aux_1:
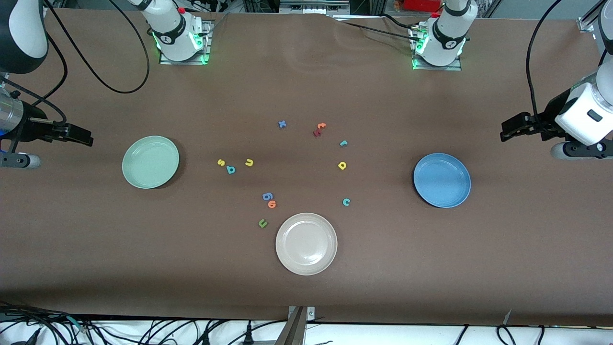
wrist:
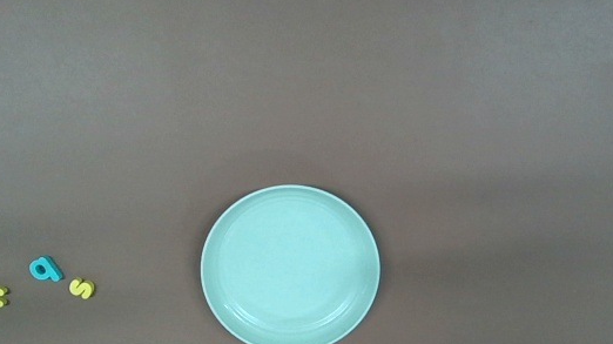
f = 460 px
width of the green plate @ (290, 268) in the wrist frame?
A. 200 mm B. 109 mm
A
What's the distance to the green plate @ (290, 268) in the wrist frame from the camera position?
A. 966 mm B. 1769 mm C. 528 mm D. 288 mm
C
